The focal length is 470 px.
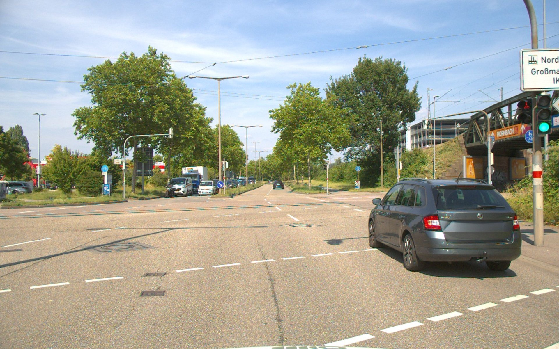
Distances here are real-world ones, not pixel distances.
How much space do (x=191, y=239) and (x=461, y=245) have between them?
6.73 metres

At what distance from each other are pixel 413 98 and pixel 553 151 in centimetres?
5034

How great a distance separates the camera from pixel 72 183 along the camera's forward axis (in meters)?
49.7

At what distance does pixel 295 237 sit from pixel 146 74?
36826 mm

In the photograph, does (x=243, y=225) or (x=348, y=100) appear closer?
(x=243, y=225)

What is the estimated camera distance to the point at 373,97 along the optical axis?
61471 millimetres

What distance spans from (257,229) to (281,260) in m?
5.03

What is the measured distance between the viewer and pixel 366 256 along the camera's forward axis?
9050 mm

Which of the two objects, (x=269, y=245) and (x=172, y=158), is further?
(x=172, y=158)

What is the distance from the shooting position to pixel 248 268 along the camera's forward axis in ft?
25.8

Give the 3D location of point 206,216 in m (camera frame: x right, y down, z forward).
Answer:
(-3.03, 1.66, 18.27)

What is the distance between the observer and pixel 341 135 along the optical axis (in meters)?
55.1

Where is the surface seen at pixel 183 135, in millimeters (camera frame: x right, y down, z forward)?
(-12345, -4208, 57829)

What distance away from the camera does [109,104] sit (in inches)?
1654

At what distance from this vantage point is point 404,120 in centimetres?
6824

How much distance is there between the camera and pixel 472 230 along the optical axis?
664 cm

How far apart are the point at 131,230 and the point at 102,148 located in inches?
1406

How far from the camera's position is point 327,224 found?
48.8 feet

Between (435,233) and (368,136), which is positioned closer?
(435,233)

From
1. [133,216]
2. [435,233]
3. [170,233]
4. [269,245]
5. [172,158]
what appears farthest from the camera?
[172,158]

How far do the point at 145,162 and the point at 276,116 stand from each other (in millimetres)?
17476

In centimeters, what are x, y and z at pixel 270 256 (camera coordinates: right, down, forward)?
(-26, 155, 907)

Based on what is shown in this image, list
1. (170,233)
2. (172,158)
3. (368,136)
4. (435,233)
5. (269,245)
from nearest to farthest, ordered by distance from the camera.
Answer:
(435,233), (269,245), (170,233), (368,136), (172,158)
